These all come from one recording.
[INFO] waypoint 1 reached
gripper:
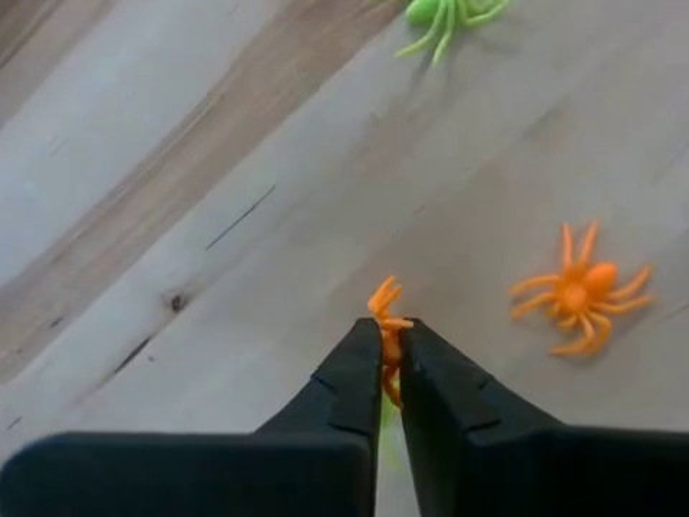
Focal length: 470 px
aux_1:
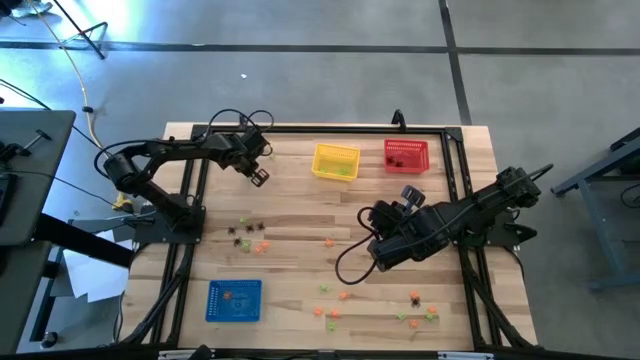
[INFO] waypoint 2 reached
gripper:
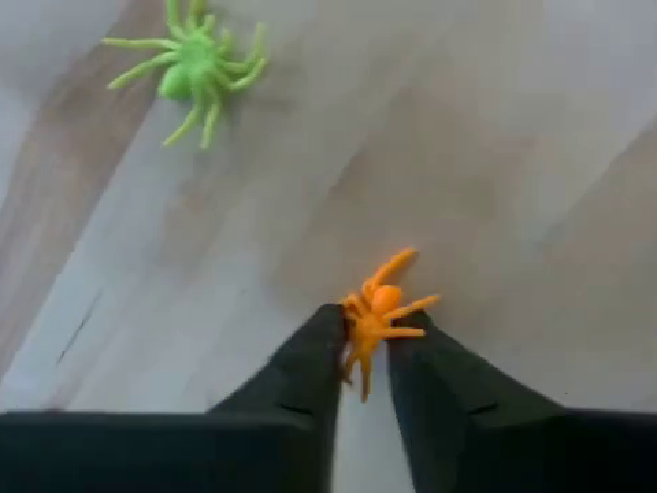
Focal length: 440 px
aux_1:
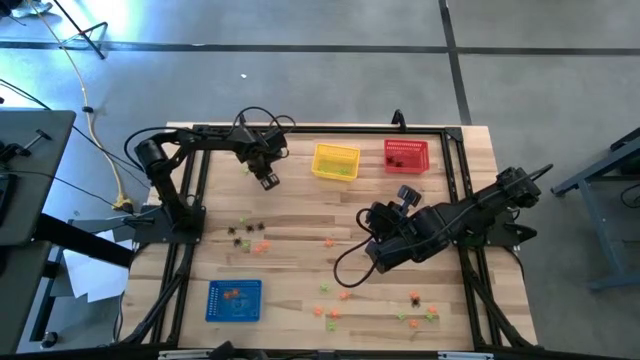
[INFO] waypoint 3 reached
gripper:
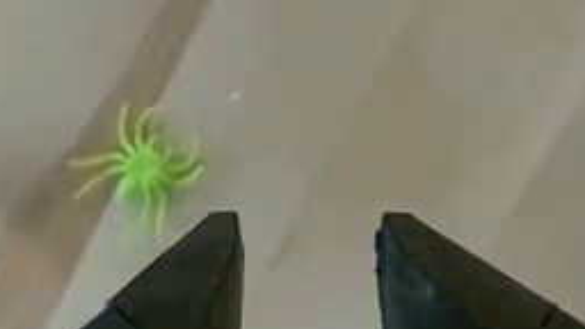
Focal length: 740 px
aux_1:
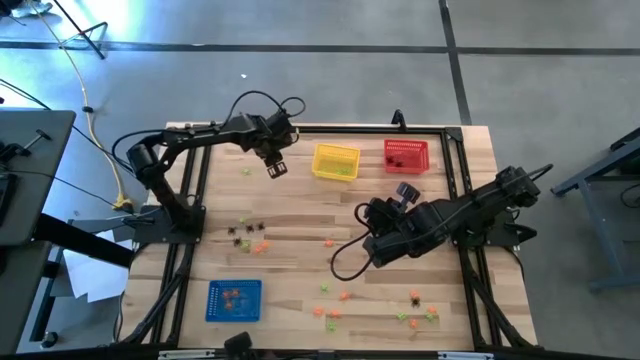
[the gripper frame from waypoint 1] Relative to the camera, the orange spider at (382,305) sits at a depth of 4.8 in.
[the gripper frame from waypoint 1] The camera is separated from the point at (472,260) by 4.7 in.
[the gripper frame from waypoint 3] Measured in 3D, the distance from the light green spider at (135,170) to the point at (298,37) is 2.1 in.
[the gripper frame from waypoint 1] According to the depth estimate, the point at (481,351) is 4.7 in from the camera.
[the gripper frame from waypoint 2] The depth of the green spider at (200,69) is 3.0 in.
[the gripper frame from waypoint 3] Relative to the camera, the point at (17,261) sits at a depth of 7.7 in.
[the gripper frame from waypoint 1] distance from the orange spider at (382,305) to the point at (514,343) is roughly 1.4 in
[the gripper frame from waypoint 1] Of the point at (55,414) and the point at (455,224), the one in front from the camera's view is the point at (455,224).
